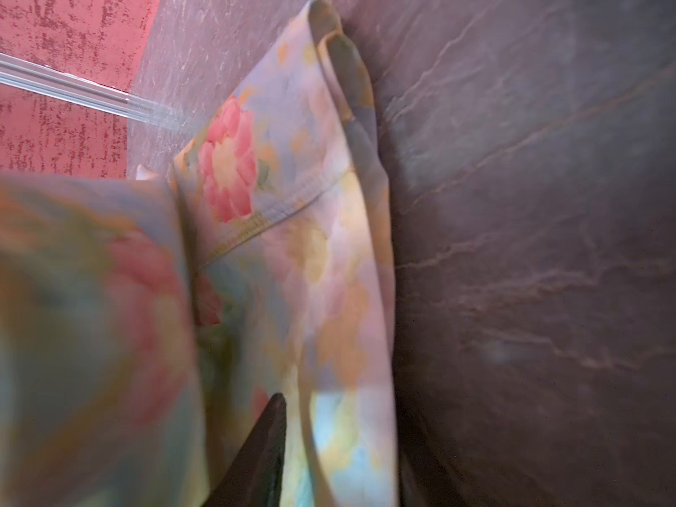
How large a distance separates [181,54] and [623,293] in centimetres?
37.7

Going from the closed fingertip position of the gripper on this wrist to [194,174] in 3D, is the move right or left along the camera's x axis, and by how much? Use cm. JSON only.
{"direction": "left", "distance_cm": 6.6}

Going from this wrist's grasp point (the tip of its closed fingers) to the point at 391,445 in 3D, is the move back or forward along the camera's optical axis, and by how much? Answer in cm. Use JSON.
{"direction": "back", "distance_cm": 2.3}

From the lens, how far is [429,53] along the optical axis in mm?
88

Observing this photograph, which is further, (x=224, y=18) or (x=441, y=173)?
(x=224, y=18)

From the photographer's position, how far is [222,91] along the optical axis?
207 millimetres

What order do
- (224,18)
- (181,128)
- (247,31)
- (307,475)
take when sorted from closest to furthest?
(307,475) → (247,31) → (224,18) → (181,128)

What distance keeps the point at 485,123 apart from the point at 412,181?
0.080 feet

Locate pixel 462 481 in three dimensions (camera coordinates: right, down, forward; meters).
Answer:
(0.034, 0.059, 0.082)

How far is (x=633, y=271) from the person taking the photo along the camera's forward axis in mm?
58

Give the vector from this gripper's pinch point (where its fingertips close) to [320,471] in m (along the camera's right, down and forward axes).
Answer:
(-0.001, 0.009, -0.014)

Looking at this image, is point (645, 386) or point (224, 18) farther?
point (224, 18)

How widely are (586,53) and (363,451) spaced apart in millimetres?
100

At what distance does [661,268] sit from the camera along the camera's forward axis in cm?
5.5

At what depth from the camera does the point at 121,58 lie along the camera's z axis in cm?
49.2

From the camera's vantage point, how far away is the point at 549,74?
67 mm

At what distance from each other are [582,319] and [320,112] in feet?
0.28

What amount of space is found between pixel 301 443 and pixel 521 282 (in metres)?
0.07

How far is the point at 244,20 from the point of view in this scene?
0.18 meters

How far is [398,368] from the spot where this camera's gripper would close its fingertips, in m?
0.03

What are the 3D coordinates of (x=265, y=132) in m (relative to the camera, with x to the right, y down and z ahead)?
(-0.027, -0.042, 0.104)

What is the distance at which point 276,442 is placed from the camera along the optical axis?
0.261 feet

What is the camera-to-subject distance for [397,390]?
0.317 feet

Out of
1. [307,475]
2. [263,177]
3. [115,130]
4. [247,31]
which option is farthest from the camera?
[115,130]

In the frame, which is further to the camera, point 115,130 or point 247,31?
point 115,130

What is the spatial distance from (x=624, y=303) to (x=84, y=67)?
77.3 cm

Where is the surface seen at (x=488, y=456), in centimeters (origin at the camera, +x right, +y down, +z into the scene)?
(3.9, 4.9, 7.7)
